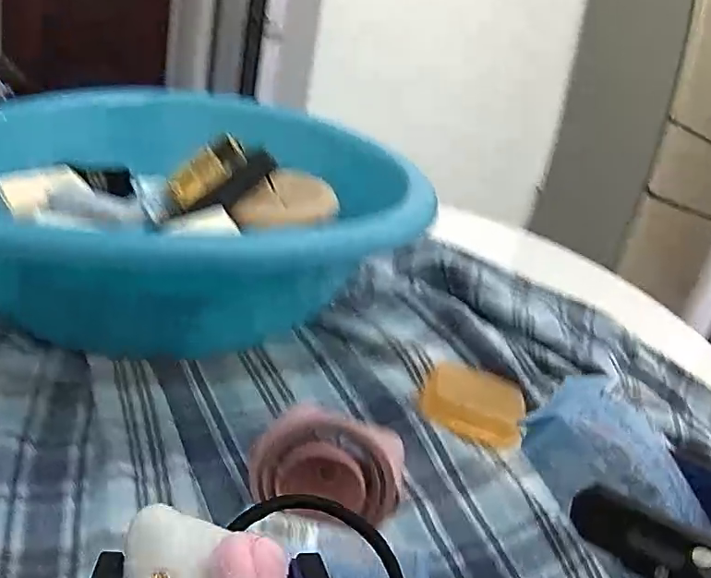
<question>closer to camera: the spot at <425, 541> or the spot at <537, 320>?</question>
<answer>spot at <425, 541></answer>
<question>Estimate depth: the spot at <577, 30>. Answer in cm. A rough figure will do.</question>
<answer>179</answer>
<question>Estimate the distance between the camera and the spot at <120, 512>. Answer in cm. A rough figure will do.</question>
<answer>20</answer>
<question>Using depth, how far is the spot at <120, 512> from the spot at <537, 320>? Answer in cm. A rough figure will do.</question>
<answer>30</answer>
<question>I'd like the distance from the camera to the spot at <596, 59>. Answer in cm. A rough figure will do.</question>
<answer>174</answer>
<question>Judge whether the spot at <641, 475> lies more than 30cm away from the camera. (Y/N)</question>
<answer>N</answer>
